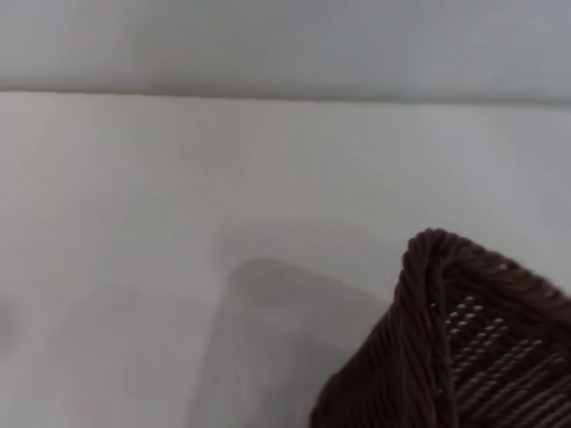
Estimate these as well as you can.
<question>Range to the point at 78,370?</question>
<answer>25.1 centimetres</answer>
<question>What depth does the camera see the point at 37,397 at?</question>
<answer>24.0 centimetres</answer>
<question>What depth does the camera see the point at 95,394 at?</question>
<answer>24.6 centimetres</answer>
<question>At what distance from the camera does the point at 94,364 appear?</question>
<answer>25.4 centimetres</answer>
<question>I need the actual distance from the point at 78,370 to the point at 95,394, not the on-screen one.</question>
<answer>1.4 centimetres</answer>
